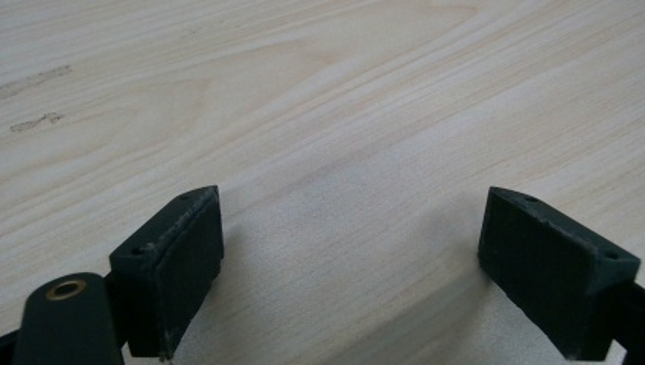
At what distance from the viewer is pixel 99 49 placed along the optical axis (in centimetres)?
15.2

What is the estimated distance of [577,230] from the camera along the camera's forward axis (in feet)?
0.22

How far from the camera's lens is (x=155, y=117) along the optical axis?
0.13 meters

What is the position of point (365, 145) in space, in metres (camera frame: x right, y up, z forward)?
(0.017, 0.014, 0.127)

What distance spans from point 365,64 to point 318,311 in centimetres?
10.4

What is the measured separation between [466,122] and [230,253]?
0.10 metres

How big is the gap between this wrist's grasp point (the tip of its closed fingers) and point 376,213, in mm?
10

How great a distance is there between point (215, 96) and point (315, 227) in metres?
0.07

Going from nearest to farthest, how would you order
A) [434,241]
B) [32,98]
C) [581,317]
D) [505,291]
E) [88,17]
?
[581,317]
[505,291]
[434,241]
[32,98]
[88,17]

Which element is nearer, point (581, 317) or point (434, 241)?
point (581, 317)

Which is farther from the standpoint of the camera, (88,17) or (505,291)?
(88,17)

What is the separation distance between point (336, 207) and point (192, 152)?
0.194 feet

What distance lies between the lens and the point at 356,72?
14.4 centimetres

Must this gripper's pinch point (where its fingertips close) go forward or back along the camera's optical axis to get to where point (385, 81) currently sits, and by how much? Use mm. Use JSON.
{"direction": "forward", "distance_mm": 28}

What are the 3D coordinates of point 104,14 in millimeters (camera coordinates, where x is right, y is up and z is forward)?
(-109, 84, 163)

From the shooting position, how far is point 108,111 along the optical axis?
0.14 m

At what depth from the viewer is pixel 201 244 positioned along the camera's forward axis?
0.08 m

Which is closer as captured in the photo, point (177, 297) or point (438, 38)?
point (177, 297)

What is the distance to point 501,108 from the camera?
135 millimetres

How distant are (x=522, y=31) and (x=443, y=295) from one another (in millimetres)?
134

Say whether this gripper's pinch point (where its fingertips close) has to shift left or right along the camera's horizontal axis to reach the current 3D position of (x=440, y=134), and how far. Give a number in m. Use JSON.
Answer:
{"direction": "right", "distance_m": 0.036}

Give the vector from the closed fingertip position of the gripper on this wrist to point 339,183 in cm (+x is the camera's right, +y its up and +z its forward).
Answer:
(-0.3, 0.7, 0.6)

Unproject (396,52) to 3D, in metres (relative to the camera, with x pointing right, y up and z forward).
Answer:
(0.033, 0.059, 0.150)

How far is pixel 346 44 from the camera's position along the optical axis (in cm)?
15.2

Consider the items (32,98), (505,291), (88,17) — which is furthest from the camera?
(88,17)

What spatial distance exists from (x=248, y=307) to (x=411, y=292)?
0.166ft

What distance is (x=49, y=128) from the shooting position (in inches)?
5.19
